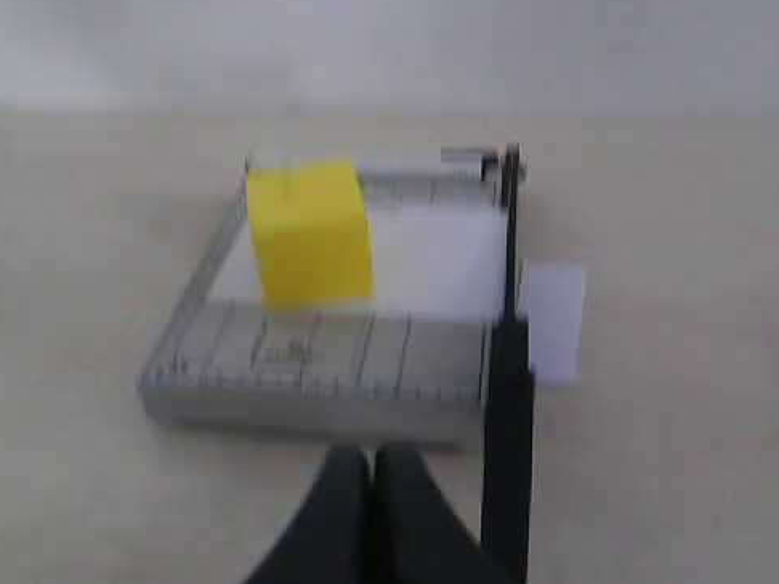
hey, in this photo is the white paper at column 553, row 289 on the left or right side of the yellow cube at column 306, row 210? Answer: right
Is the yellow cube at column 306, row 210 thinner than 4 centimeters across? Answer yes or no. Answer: no
